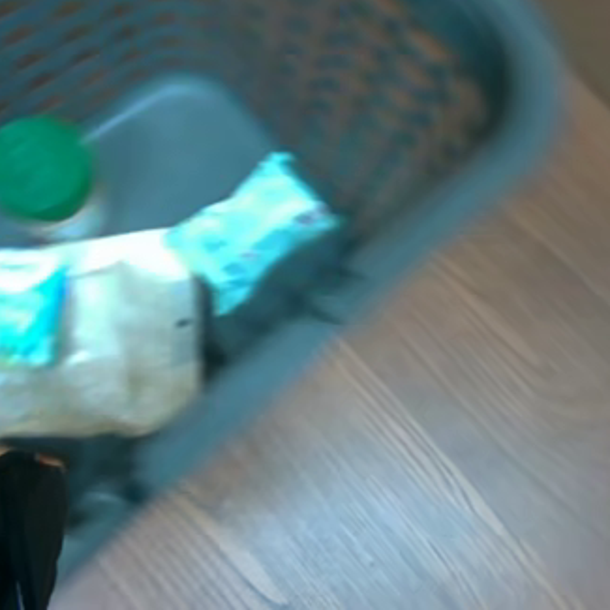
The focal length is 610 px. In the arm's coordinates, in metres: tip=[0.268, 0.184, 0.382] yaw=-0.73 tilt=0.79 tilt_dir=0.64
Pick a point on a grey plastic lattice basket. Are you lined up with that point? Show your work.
Grey plastic lattice basket: at (350, 49)
Going straight down, the gripper lands at: (236, 475)
Gap right in the image: about 0.045 m
Gap up in the image: about 0.241 m
Image right, in the arm's axes = (cos(yaw), sin(yaw)) = (cos(-0.73), sin(-0.73)) = (0.745, -0.667)
Image up, in the arm's axes = (-sin(yaw), cos(yaw)) = (0.667, 0.745)
Move = gap right * image right + gap up * image up = 0.045 * (0.745, -0.667) + 0.241 * (0.667, 0.745) = (0.194, 0.150) m
New position = tip + move = (0.268, 0.184) + (0.194, 0.150) = (0.462, 0.334) m
Distance to move = sqrt(0.194^2 + 0.150^2) = 0.245 m
Lined up (within 0.02 m)? 0.245 >= 0.02, so no
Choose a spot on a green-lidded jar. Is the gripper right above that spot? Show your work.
Green-lidded jar: at (36, 158)
Going straight down, the gripper lands at: (236, 475)
Gap right in the image: about -0.142 m
Gap up in the image: about 0.191 m
Image right, in the arm's axes = (cos(yaw), sin(yaw)) = (cos(-0.73), sin(-0.73)) = (0.745, -0.667)
Image up, in the arm's axes = (-sin(yaw), cos(yaw)) = (0.667, 0.745)
Move = gap right * image right + gap up * image up = -0.142 * (0.745, -0.667) + 0.191 * (0.667, 0.745) = (0.022, 0.237) m
New position = tip + move = (0.268, 0.184) + (0.022, 0.237) = (0.290, 0.421) m
Distance to move = sqrt(0.022^2 + 0.237^2) = 0.238 m
Lined up (within 0.02 m)? 0.238 >= 0.02, so no
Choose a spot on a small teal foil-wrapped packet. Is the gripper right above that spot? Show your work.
Small teal foil-wrapped packet: at (233, 241)
Going straight down, the gripper lands at: (236, 475)
Gap right in the image: about -0.014 m
Gap up in the image: about 0.165 m
Image right, in the arm's axes = (cos(yaw), sin(yaw)) = (cos(-0.73), sin(-0.73)) = (0.745, -0.667)
Image up, in the arm's axes = (-sin(yaw), cos(yaw)) = (0.667, 0.745)
Move = gap right * image right + gap up * image up = -0.014 * (0.745, -0.667) + 0.165 * (0.667, 0.745) = (0.100, 0.132) m
New position = tip + move = (0.268, 0.184) + (0.100, 0.132) = (0.368, 0.316) m
Distance to move = sqrt(0.100^2 + 0.132^2) = 0.166 m
Lined up (within 0.02 m)? 0.166 >= 0.02, so no
